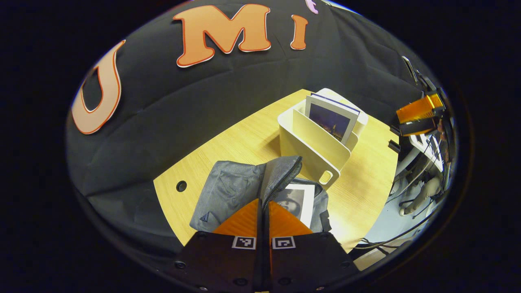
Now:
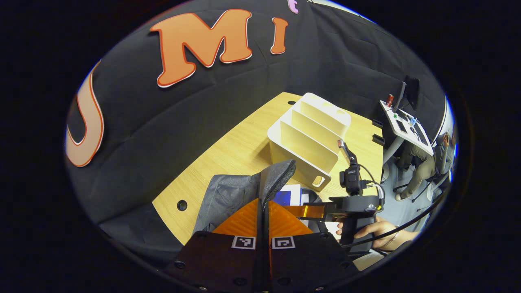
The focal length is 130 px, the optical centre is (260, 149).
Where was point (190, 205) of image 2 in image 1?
[190, 187]
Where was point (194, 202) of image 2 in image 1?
[195, 184]
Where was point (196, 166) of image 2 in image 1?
[204, 149]
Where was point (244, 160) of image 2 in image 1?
[253, 148]
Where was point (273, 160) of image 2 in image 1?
[281, 152]
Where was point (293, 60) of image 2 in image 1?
[314, 58]
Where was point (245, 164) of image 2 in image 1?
[253, 152]
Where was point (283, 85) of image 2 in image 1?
[303, 81]
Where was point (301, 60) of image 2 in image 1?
[322, 59]
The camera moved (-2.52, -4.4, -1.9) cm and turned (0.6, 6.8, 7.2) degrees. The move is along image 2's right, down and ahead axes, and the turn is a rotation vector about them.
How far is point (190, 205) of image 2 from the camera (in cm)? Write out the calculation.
In image 1: (190, 187)
Lens distortion: too large to triangulate
Depth by eye ≈ 42.2 cm
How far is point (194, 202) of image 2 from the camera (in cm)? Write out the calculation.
In image 1: (195, 184)
Lens distortion: too large to triangulate
Depth by eye ≈ 43.2 cm
